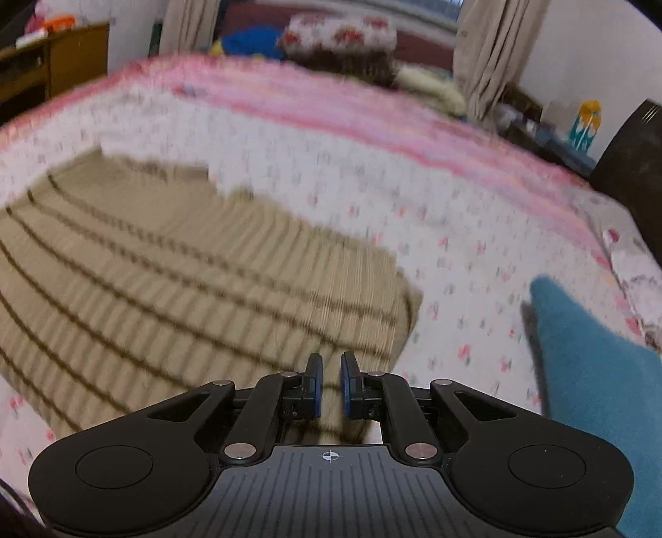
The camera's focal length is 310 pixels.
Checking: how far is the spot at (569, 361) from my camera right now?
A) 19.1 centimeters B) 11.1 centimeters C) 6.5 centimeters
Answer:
A) 19.1 centimeters
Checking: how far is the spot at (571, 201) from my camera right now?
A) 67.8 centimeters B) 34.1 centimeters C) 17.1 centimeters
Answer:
A) 67.8 centimeters
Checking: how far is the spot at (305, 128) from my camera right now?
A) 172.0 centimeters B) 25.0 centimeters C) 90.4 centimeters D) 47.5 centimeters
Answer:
D) 47.5 centimeters
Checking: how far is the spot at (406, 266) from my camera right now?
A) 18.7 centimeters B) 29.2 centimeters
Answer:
B) 29.2 centimeters
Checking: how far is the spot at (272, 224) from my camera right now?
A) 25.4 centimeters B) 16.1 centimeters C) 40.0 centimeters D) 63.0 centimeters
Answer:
A) 25.4 centimeters
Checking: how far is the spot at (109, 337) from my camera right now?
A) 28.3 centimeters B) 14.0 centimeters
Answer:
B) 14.0 centimeters
